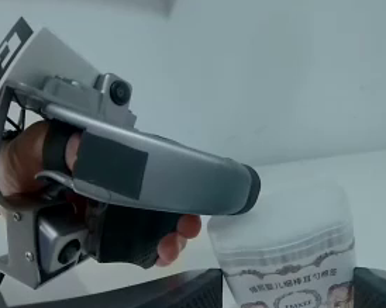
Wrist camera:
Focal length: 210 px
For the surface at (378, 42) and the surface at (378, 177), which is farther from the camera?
the surface at (378, 42)
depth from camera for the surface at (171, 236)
approximately 12.9 cm
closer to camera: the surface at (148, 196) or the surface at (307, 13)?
the surface at (148, 196)
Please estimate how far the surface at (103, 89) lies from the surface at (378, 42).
approximately 65.7 cm
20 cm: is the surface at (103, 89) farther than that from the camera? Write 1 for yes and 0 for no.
0
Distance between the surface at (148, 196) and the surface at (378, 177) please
approximately 39.3 cm
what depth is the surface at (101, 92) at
approximately 15.4 cm
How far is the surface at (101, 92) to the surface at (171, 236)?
approximately 10.6 cm
